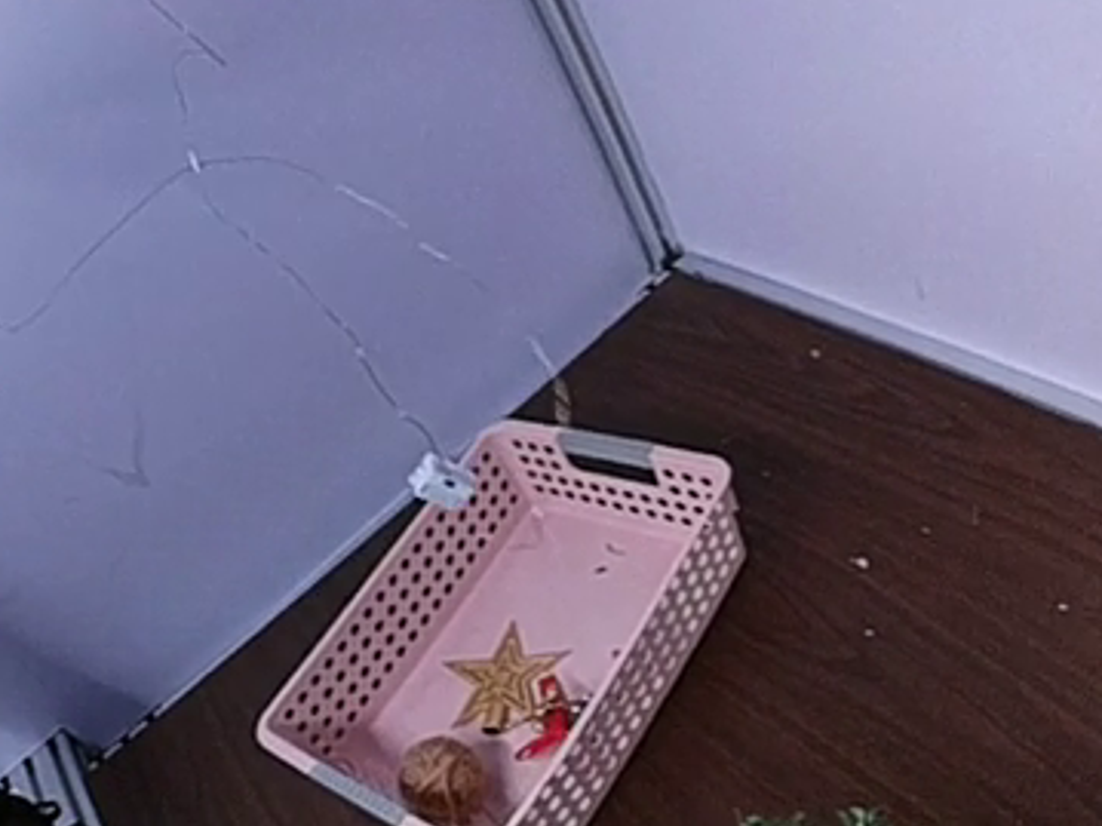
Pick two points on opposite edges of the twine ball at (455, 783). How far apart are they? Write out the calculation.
Physical size ≈ 5.3 cm
Edge pixels: (400, 783), (486, 783)
Size in the image = 486 - 400 = 86 px
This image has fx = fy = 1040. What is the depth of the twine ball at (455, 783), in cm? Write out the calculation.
Depth = focal length * physical size / size in the image = 1040 * 5.3 / 86 = 64.1 cm
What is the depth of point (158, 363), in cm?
80.3
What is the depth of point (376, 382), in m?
0.91
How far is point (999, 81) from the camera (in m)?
0.54
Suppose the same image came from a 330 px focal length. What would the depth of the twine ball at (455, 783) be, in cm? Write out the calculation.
Depth = focal length * physical size / size in the image = 330 * 5.3 / 86 = 20.3 cm
